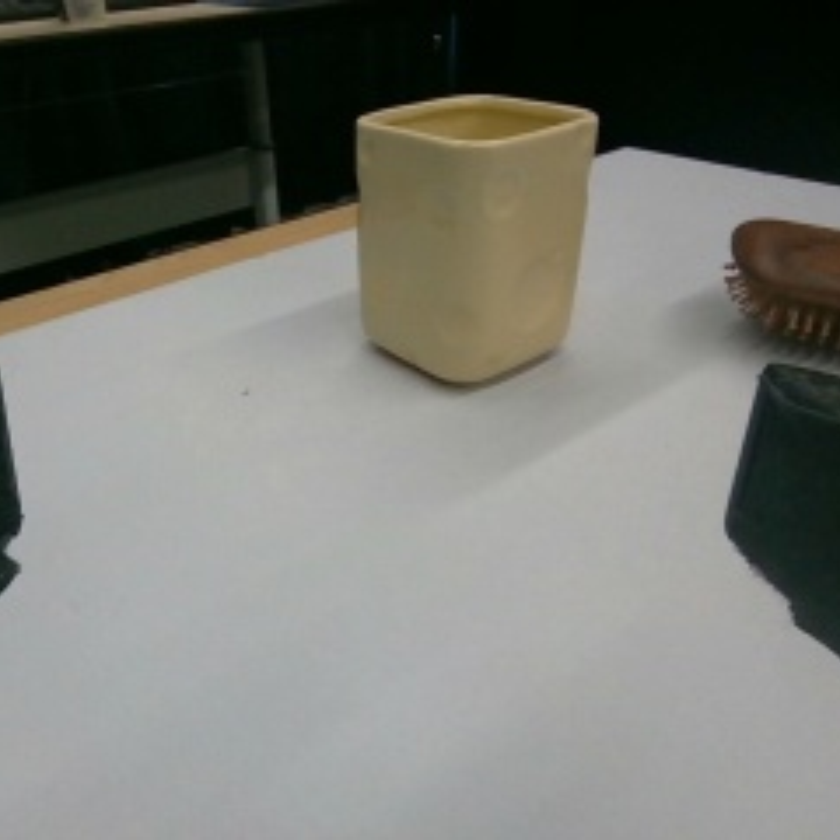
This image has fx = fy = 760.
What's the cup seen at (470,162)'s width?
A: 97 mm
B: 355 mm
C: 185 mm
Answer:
A
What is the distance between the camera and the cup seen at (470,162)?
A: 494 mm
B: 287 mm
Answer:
B
